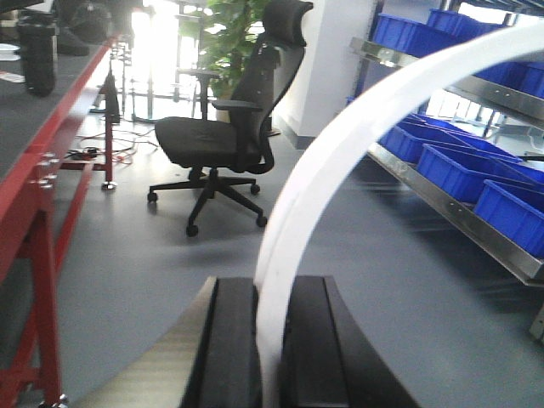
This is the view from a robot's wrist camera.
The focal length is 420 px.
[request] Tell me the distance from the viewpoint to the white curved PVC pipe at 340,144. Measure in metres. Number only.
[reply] 0.09
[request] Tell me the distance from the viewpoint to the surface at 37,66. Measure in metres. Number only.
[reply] 1.09
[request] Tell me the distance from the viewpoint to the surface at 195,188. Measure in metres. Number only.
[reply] 2.20
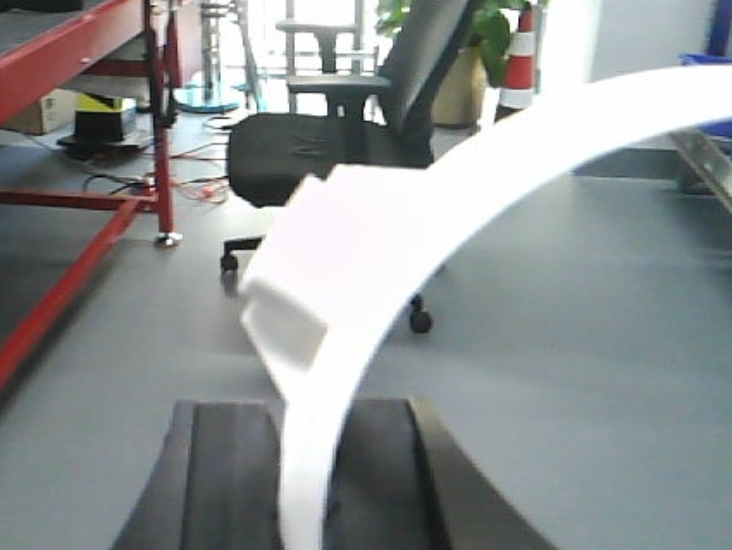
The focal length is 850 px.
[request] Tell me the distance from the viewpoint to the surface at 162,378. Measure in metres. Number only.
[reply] 1.94
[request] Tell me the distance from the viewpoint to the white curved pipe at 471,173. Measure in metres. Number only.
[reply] 0.09
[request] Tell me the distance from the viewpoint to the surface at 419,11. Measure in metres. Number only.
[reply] 2.02
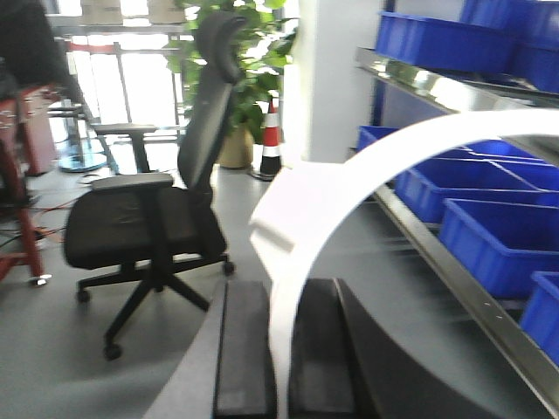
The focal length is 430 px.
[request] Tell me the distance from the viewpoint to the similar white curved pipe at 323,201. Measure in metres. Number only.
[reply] 0.09
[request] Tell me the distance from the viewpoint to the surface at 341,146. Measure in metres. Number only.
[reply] 2.47
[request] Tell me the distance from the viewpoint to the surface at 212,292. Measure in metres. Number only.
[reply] 1.80
